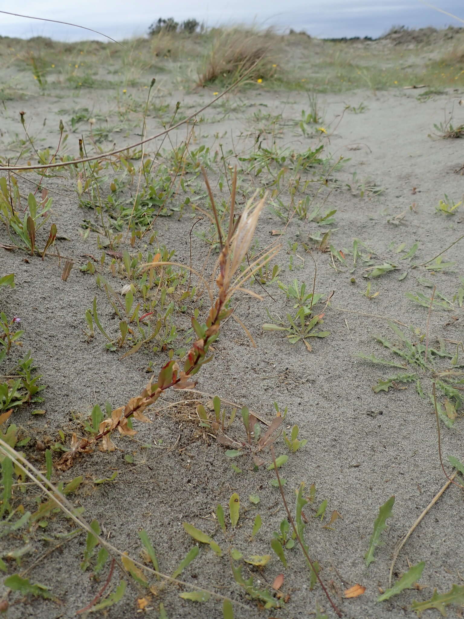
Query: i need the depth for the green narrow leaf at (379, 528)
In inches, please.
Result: about 11.7in
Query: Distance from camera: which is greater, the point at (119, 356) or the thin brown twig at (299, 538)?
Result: the point at (119, 356)
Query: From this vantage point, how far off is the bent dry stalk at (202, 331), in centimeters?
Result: about 25.4cm
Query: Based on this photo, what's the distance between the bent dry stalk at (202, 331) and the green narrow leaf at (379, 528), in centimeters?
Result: about 14.3cm
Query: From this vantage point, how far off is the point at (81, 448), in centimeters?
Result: about 31.2cm
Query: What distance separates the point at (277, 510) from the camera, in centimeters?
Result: about 30.8cm
